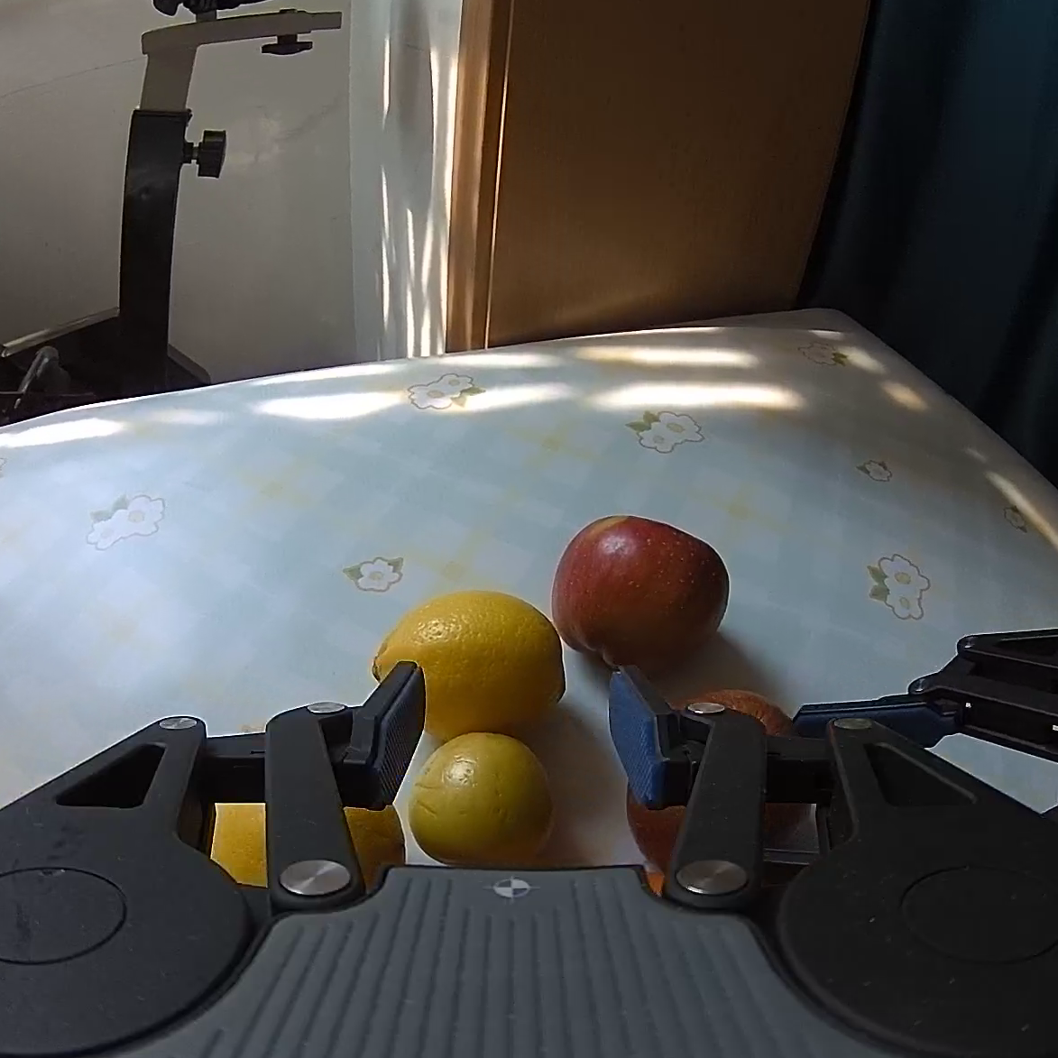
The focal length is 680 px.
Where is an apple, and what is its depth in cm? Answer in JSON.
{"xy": [639, 591], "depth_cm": 24.2}
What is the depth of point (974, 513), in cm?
36.6
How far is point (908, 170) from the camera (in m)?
0.46
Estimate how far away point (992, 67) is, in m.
0.35
